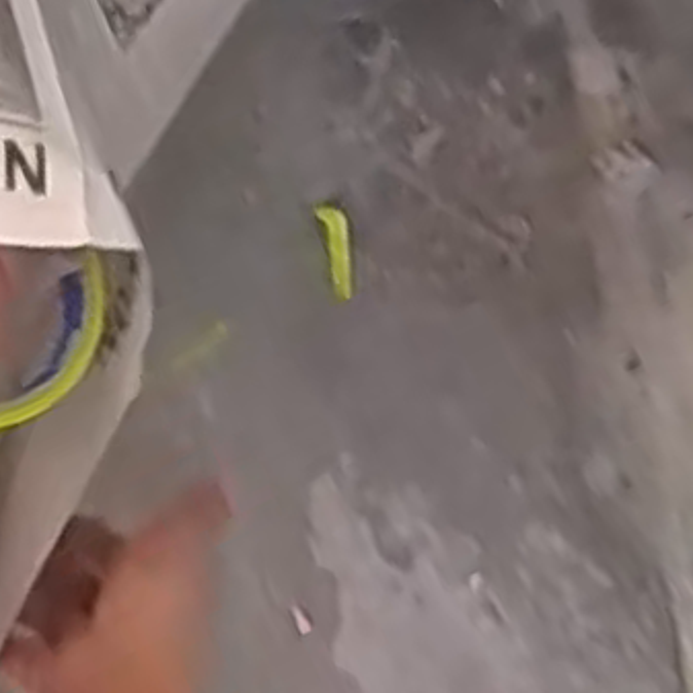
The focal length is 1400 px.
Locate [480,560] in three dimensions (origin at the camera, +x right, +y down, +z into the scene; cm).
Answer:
(12.9, 20.8, 145.1)

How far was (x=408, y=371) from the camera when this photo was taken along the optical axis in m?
1.458

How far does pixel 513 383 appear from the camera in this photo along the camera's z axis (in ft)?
4.812

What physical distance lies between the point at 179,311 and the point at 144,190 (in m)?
0.139

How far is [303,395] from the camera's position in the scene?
1450 millimetres

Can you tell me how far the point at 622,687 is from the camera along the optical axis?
1434mm

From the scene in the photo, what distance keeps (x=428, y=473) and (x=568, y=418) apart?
152 mm

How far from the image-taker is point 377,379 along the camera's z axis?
4.780ft

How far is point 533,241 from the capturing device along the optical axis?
58.36 inches

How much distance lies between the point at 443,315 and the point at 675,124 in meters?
0.352

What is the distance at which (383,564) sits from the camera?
4.723 feet

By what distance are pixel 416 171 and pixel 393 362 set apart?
201 millimetres

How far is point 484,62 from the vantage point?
4.890 feet

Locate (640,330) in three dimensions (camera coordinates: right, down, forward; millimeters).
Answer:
(299, -20, 1497)

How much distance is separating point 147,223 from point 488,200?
1.171 feet

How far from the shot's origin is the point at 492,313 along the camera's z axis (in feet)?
4.825

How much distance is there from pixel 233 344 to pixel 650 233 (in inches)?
17.95

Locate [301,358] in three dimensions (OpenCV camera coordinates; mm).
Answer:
(-47, 12, 1453)
